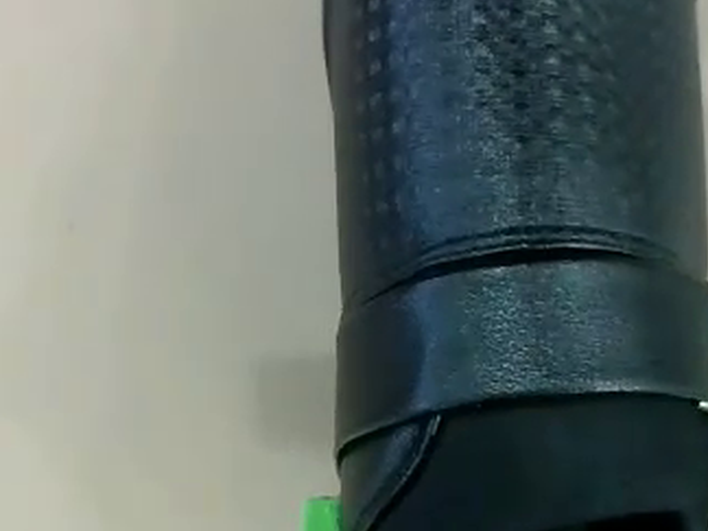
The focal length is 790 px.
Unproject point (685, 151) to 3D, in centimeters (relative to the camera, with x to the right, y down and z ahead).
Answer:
(5.6, -2.0, 12.7)

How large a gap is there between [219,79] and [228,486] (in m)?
0.123

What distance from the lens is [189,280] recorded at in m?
0.223

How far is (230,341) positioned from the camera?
0.226 meters

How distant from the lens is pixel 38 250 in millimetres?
228

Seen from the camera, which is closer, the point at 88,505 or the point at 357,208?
the point at 357,208

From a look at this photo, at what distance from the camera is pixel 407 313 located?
0.120m

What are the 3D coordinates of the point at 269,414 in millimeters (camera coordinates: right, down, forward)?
(-25, 44, 230)

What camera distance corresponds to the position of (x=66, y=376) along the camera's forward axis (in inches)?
9.34

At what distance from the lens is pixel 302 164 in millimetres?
210

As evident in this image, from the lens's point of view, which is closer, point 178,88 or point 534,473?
point 534,473

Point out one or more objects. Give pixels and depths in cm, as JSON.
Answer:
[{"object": "black loafer", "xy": [518, 156], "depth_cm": 11.8}]

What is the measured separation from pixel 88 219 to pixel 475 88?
0.140 m

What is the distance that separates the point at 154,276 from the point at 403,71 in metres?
0.122

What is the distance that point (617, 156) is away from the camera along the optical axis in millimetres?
119

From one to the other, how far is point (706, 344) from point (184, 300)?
0.151 metres

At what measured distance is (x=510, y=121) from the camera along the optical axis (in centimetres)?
11.9

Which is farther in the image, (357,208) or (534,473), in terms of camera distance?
(357,208)
